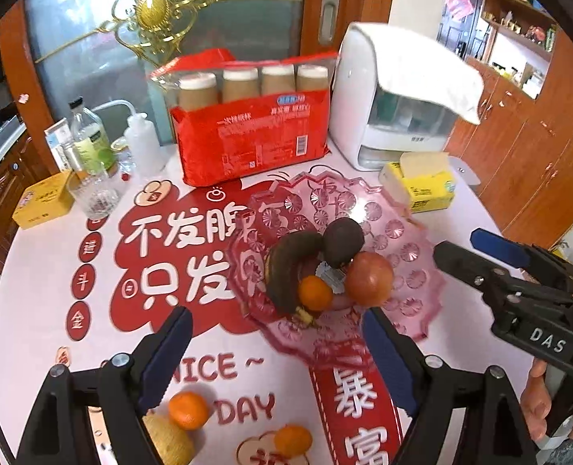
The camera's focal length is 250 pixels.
- How far into the scene is the point at (434, 415), counting from the camera?
- 46mm
- Say which is more distant from the camera: the point at (219, 207) or the point at (411, 290).
- The point at (219, 207)
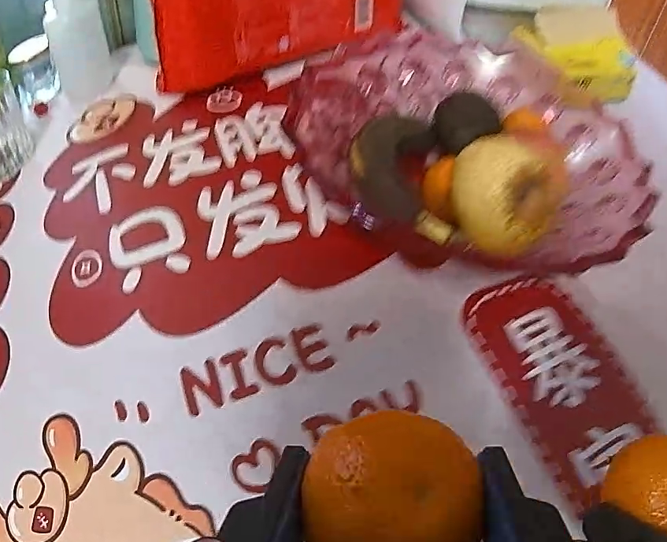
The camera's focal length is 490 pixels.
- How far into the scene is the point at (87, 516), counting from the camera?
- 216mm
- Say which is more distant from the camera: the point at (83, 67) or the point at (448, 455).
- The point at (83, 67)
